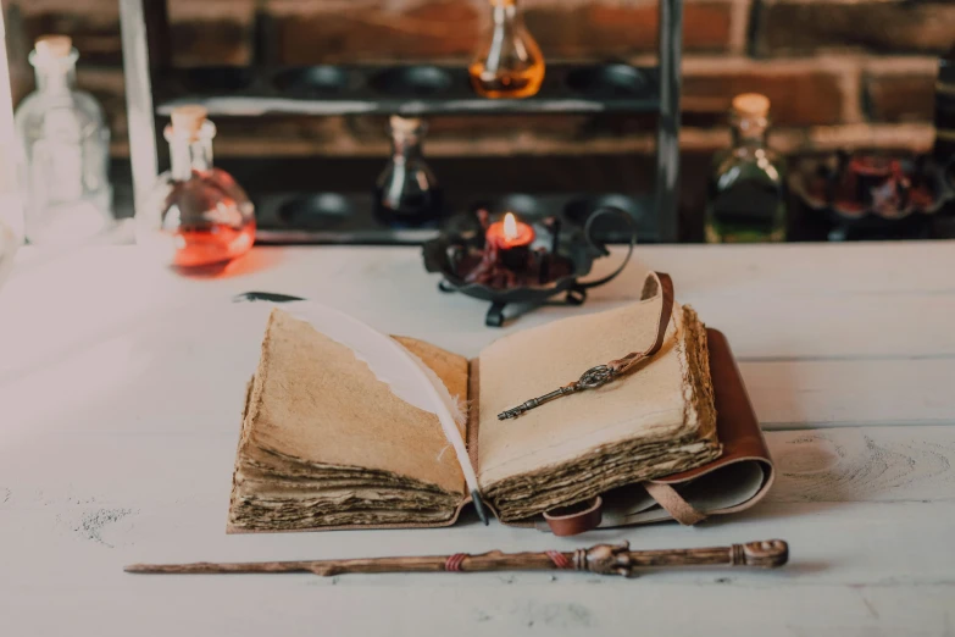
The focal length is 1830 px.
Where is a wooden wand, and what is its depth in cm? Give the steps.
Pixel: (495, 559)
Edges: (125, 569), (788, 554)
Size in the image = √((788 − 125)² + (569 − 554)²) = 663 px
True size ≈ 35.2 cm
Distance = focal length × true size ÷ size in the image = 1830 × 35.2 ÷ 663 = 97.2 cm
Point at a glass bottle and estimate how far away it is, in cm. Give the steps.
Pixel: (62, 150)
Edges: (53, 35), (70, 243)
Size in the image = √((70 − 53)² + (243 − 35)²) = 209 px
True size ≈ 16.8 cm
Distance = focal length × true size ÷ size in the image = 1830 × 16.8 ÷ 209 = 147.1 cm
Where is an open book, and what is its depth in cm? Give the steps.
Pixel: (517, 460)
Edges: (239, 446), (748, 416)
Size in the image = √((748 − 239)² + (446 − 416)²) = 510 px
True size ≈ 28.2 cm
Distance = focal length × true size ÷ size in the image = 1830 × 28.2 ÷ 510 = 101.2 cm
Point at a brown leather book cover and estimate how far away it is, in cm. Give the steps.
Pixel: (426, 489)
Edges: (243, 446), (770, 464)
Size in the image = √((770 − 243)² + (464 − 446)²) = 527 px
True size ≈ 29.0 cm
Distance = focal length × true size ÷ size in the image = 1830 × 29.0 ÷ 527 = 100.7 cm
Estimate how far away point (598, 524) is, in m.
0.998
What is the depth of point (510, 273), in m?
1.272
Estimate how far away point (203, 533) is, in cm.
100.8
